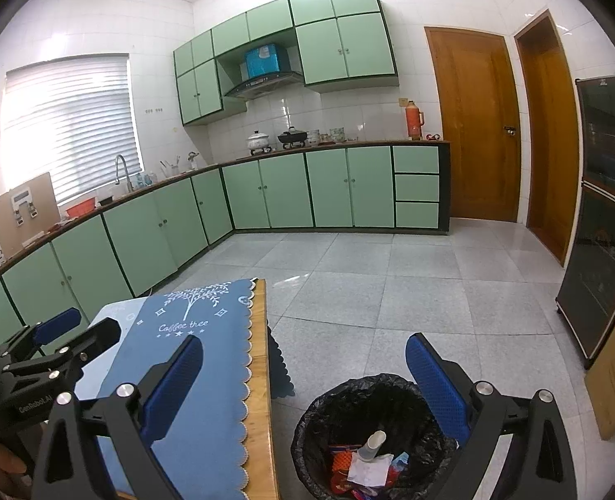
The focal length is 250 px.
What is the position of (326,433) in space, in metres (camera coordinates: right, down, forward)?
(0.047, 0.434, 0.484)

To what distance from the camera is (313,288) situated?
151.2cm

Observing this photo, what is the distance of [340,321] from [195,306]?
0.80 m

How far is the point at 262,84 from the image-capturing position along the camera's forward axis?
6.524 feet

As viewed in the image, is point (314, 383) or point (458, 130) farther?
point (458, 130)

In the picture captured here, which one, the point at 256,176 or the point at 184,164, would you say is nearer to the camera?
the point at 256,176

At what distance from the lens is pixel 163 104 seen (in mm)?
2141

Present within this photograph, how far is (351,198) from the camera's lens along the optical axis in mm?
2087

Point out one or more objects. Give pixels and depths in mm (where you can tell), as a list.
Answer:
- small white bottle (375, 443): 471 mm
- black bag (369, 399): 516 mm
- dark glass cabinet (600, 229)
- wooden table (258, 415): 302 mm

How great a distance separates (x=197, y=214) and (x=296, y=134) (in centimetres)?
118.7

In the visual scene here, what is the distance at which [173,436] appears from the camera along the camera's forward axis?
0.25 meters

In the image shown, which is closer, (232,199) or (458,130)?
(458,130)

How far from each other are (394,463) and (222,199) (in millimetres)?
2558

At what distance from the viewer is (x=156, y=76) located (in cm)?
194.8

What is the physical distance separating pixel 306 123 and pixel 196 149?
137.2 centimetres

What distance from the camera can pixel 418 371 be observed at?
10.0 cm

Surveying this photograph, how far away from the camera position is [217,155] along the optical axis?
9.753 ft

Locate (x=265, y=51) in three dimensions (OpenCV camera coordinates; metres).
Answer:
(-0.408, -1.996, 1.928)
